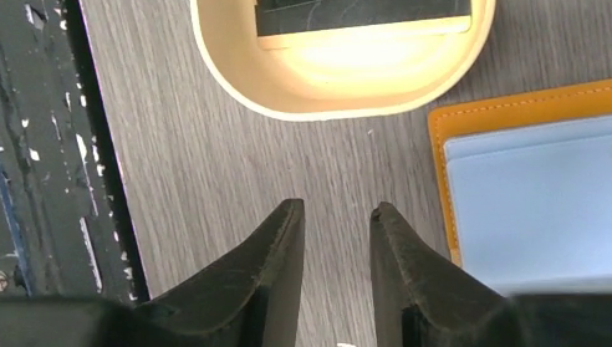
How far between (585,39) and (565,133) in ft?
0.117

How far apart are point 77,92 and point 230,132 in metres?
0.080

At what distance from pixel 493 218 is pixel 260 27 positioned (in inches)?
4.69

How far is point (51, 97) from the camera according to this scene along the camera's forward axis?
0.266m

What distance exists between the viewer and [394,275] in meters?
0.093

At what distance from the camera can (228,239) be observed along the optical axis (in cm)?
25.3

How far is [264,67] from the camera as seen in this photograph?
8.53 inches

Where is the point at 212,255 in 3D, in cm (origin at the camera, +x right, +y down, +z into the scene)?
(-4.3, 3.8, 25.7)

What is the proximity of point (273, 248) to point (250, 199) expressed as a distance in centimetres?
13.9

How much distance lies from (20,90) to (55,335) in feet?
0.889

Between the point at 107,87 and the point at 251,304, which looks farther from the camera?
the point at 107,87

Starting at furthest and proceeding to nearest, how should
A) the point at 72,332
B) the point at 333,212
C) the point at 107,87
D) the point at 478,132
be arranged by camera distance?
the point at 107,87 → the point at 333,212 → the point at 478,132 → the point at 72,332

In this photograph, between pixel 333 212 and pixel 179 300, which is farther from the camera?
pixel 333 212

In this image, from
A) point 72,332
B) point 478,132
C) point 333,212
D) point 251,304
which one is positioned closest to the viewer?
point 72,332

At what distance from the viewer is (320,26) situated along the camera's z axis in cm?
21.1

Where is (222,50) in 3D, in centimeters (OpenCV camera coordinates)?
(-3.0, -4.5, 19.7)

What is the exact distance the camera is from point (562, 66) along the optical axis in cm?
19.2

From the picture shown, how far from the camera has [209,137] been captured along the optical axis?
0.245m

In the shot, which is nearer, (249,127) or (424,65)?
(424,65)

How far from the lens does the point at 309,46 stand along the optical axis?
8.46 inches

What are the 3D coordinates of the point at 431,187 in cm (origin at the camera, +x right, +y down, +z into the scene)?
(5.1, 0.5, 21.8)

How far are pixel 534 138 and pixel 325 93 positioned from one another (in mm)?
82

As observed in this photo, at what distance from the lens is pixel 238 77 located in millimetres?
195
